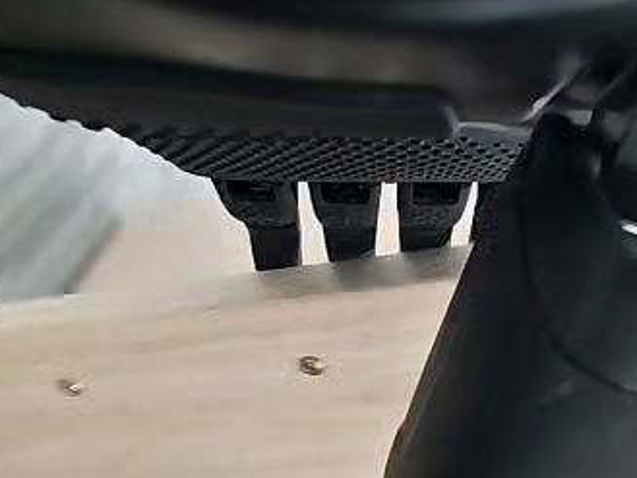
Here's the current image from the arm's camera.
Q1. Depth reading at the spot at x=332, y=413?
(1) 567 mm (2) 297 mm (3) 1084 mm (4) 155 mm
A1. 4

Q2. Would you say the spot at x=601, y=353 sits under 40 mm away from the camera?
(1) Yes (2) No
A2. 2

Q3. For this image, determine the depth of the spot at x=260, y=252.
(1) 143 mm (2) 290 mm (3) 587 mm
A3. 1

